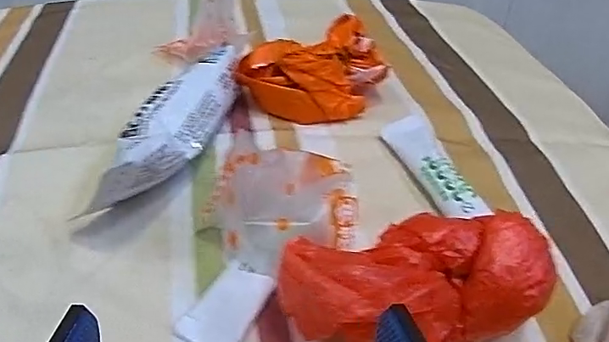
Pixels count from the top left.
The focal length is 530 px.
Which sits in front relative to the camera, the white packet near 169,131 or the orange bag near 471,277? orange bag
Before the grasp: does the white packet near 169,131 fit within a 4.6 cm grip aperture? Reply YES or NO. YES
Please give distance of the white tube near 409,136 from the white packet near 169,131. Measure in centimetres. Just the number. 11.8
